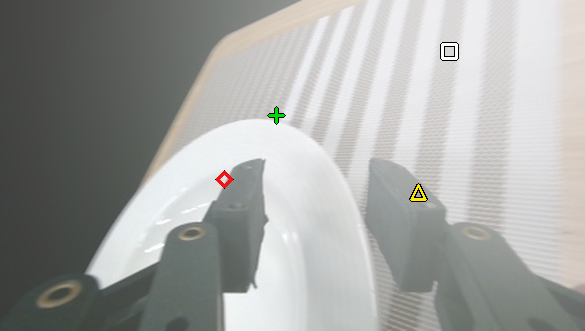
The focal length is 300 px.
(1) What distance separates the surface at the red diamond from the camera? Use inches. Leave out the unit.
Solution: 7
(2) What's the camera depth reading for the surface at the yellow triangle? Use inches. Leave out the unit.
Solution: 3
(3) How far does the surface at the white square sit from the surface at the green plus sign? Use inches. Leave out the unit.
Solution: 5
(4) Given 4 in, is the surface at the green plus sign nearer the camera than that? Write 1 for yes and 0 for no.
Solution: 0
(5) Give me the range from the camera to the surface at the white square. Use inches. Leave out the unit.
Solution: 6
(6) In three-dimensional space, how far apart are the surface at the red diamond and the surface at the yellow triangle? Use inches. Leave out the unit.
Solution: 5
